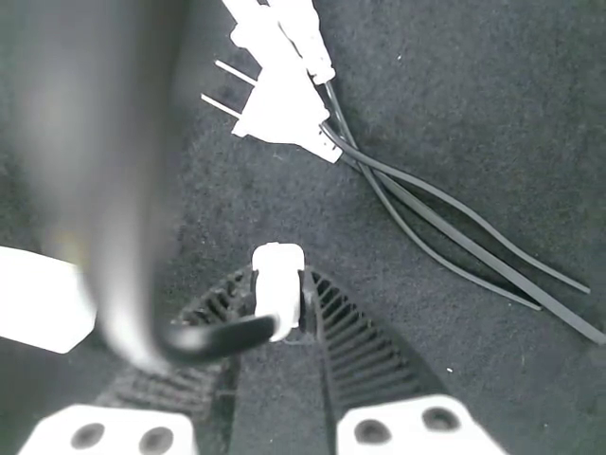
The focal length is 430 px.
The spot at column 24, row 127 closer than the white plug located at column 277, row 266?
No

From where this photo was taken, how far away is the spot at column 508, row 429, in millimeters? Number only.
195

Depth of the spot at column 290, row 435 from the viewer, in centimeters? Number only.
19.6

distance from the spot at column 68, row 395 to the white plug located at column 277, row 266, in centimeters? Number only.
13.6

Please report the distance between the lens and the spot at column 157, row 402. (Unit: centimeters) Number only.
8.0

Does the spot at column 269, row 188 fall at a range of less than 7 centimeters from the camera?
No

